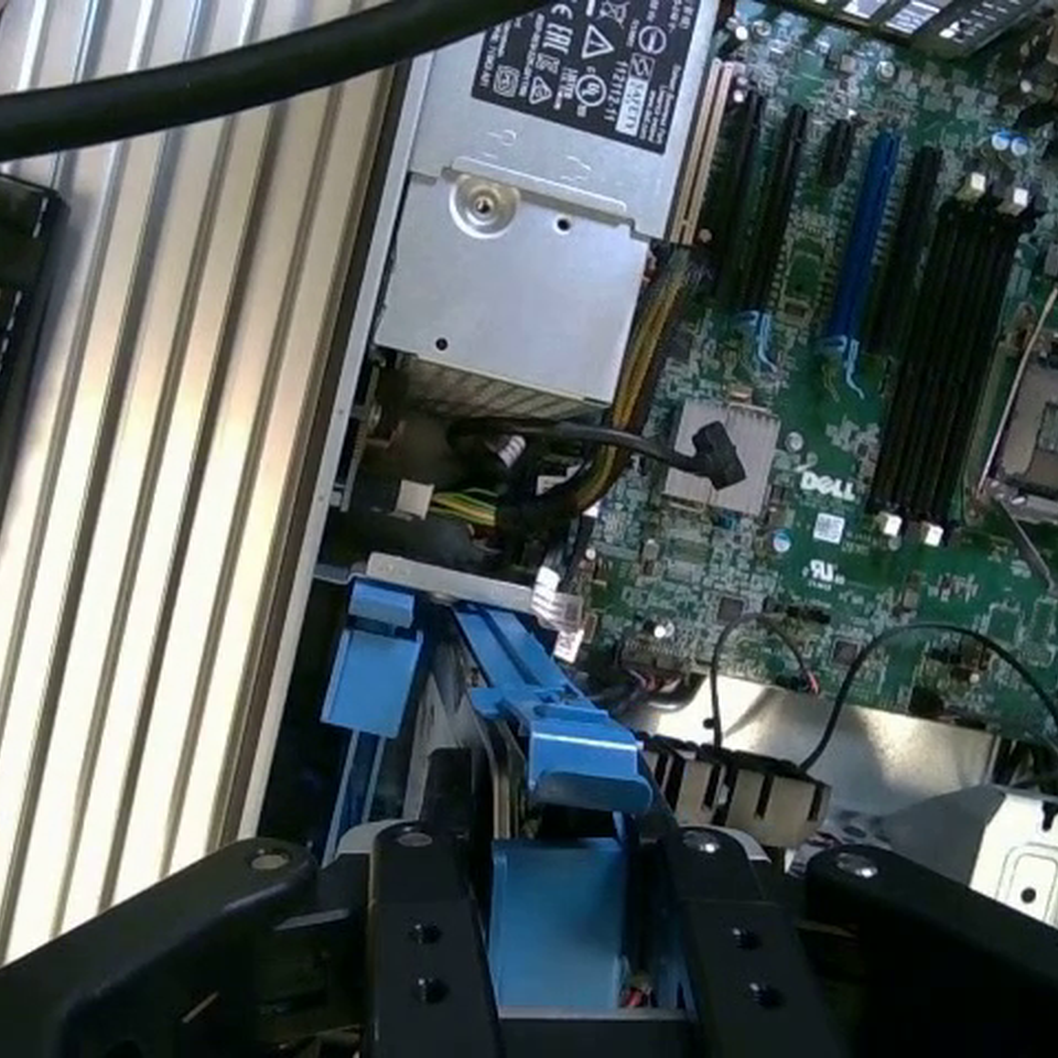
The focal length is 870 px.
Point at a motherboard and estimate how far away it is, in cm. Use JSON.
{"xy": [847, 391], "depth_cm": 38.5}
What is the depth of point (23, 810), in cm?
37.8
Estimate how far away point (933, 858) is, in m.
0.341
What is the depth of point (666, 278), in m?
0.289
